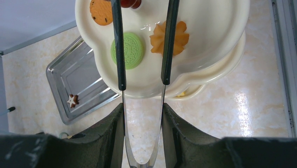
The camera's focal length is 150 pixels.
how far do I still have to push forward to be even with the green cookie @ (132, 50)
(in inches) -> Looks like 2.6 inches.
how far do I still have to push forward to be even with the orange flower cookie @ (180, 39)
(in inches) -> Looks like 2.2 inches.
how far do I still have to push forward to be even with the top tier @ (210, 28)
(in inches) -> Looks like 2.2 inches.
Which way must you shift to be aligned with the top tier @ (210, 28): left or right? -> Going by the photo, right.
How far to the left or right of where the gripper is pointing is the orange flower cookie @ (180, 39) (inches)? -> 1.5 inches right, roughly.
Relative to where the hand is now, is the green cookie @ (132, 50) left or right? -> The answer is left.
